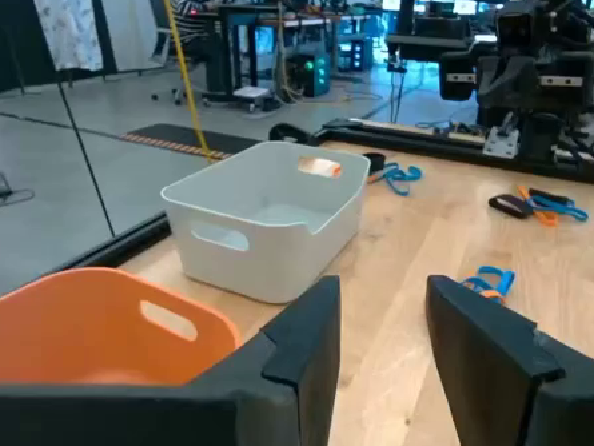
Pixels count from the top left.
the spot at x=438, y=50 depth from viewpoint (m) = 1.199
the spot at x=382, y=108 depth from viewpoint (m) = 4.522
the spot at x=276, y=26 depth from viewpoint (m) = 4.460
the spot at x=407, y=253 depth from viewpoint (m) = 0.450
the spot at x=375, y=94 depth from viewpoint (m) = 5.039
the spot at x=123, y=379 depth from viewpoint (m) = 0.299
